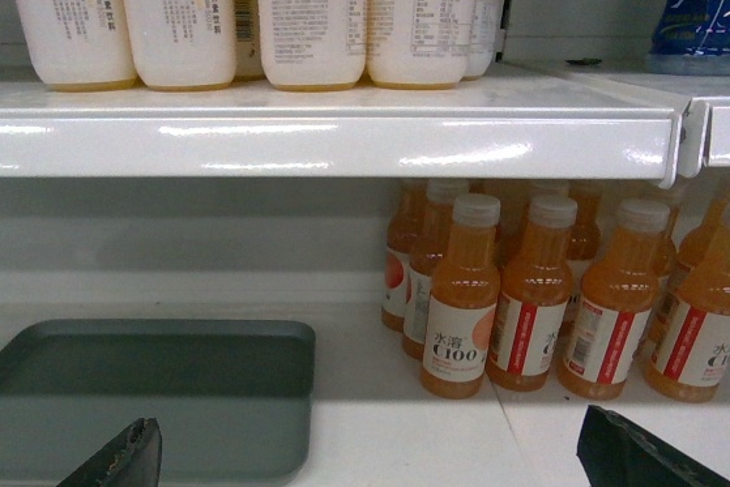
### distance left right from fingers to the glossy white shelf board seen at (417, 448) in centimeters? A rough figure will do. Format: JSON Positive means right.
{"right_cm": 7}

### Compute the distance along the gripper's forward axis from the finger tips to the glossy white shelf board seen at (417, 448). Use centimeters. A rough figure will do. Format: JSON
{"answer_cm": 26}

